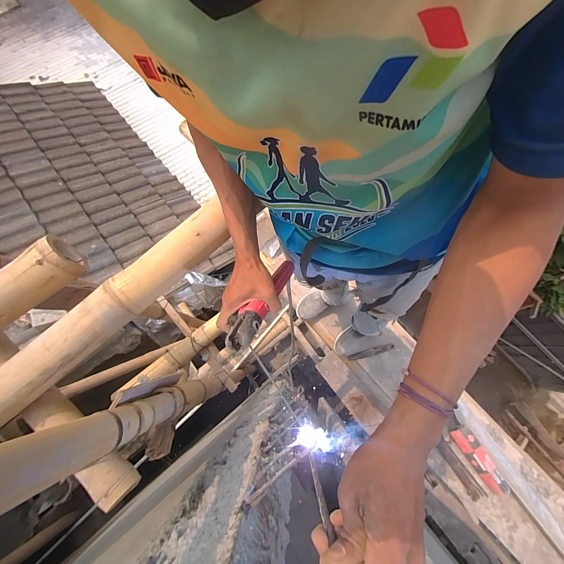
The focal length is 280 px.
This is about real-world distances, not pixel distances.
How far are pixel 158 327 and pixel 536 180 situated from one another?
9.315 feet

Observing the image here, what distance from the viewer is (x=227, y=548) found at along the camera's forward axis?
0.342m

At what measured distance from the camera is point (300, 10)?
5.40 inches

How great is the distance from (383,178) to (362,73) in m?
0.107

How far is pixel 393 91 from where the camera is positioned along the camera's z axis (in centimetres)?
15.0

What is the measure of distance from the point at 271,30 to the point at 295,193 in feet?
0.497

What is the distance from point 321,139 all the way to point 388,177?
0.078m

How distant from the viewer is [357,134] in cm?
18.2

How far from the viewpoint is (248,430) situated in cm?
98.2

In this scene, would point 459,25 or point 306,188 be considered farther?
point 306,188

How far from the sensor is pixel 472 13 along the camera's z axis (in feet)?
0.368

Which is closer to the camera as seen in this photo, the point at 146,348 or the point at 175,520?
the point at 175,520

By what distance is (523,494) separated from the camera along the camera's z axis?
113.3cm

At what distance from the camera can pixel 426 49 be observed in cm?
12.7

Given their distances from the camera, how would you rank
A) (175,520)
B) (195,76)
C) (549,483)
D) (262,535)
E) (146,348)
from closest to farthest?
(195,76) < (262,535) < (175,520) < (549,483) < (146,348)

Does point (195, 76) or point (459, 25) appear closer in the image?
point (459, 25)

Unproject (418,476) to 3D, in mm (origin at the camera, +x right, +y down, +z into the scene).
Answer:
(113, 162, 228)

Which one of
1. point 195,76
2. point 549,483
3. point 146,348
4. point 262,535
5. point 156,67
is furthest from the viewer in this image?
point 146,348

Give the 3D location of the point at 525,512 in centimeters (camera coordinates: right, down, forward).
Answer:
(101.5, 96.0, 114.6)

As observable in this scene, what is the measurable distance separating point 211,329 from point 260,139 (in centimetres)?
124.7

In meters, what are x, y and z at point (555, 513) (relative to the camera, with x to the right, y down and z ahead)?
(1.166, 0.985, 1.171)

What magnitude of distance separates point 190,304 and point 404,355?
6.460 feet

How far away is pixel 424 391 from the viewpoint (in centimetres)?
23.7
